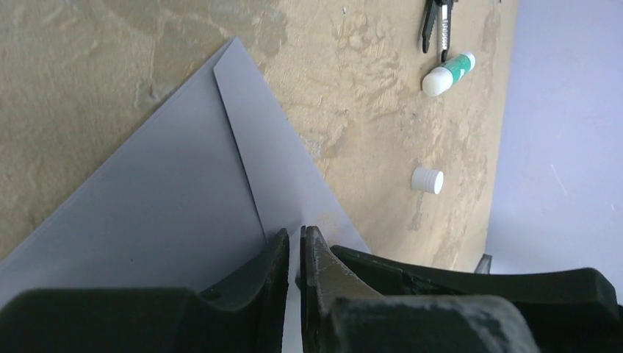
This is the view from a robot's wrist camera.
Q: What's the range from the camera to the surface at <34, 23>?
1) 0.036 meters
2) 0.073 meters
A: 2
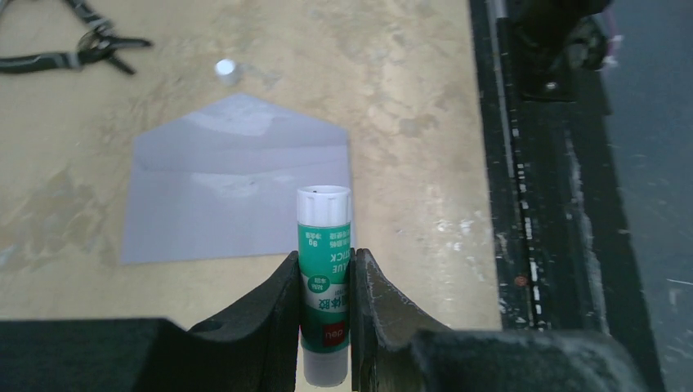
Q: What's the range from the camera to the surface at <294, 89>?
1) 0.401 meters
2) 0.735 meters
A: 1
